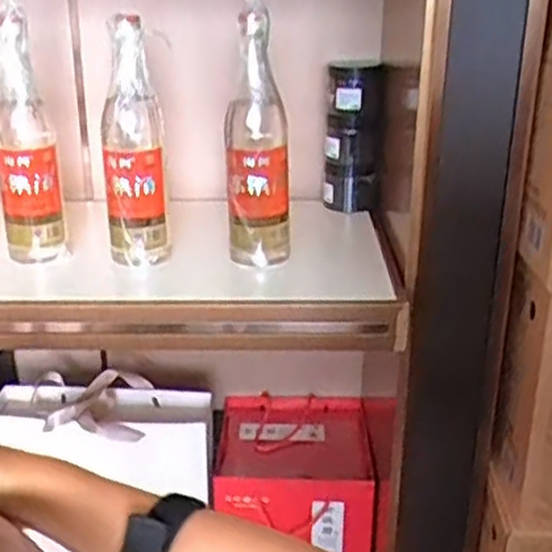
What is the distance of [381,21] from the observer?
1.005 meters

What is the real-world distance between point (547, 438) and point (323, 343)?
238 mm

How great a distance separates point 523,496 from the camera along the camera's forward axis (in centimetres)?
80.0

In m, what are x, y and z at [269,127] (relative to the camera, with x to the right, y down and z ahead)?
(-0.007, -0.156, 0.820)

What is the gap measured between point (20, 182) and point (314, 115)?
15.28 inches

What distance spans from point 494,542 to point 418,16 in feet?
1.824

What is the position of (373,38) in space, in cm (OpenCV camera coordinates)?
(12.9, -31.4, 104.1)

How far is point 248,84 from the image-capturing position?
793 mm

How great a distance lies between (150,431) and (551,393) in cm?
49.2

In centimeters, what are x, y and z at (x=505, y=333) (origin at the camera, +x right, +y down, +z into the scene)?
(24.6, 6.2, 84.9)

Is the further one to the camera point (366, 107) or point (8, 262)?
point (366, 107)

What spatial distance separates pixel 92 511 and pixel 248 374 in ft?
2.708

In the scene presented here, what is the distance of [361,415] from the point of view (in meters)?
1.201

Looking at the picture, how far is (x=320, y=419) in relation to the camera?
1.183 meters

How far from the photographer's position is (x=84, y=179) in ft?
3.566

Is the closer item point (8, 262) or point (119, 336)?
point (119, 336)

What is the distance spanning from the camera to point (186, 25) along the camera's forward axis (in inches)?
38.96

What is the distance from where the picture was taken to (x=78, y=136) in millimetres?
1061

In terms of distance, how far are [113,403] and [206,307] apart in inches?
14.56

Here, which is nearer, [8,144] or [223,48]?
[8,144]

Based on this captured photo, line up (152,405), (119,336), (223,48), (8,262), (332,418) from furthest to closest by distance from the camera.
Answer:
1. (332,418)
2. (152,405)
3. (223,48)
4. (8,262)
5. (119,336)

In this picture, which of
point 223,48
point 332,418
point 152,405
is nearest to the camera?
point 223,48

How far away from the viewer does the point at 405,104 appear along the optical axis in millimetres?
943
